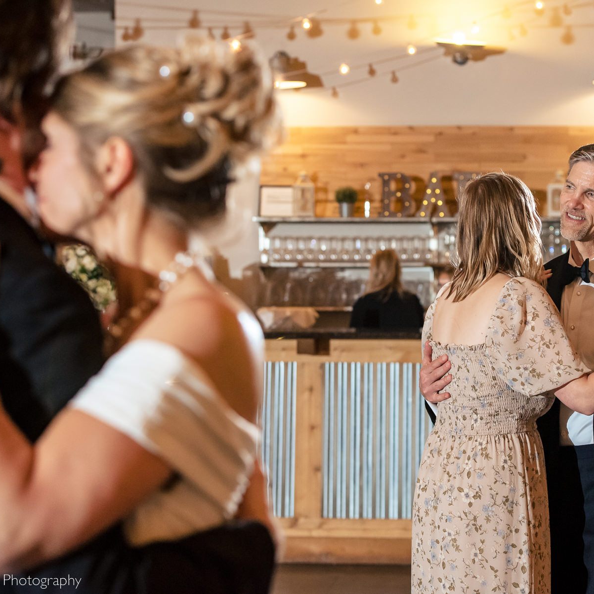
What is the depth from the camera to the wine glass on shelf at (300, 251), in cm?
695.3
